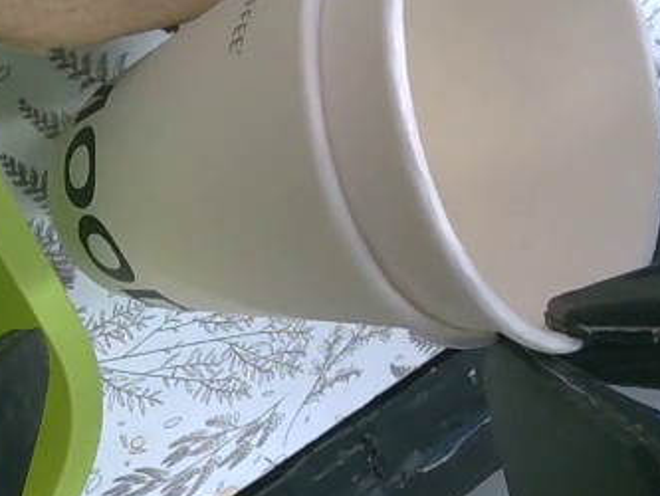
Along the viewing direction, how far away is the point at 625,52?

6.2 inches

Camera-to-point at 30,110 range?

9.0 inches

I'm trying to tell which is farther from the camera, the point at 454,161 or the cup at 308,151.

the point at 454,161

In this picture, how far from the camera is the point at 268,124?

4.9 inches

Say the depth of the point at 343,437.

15.7 inches

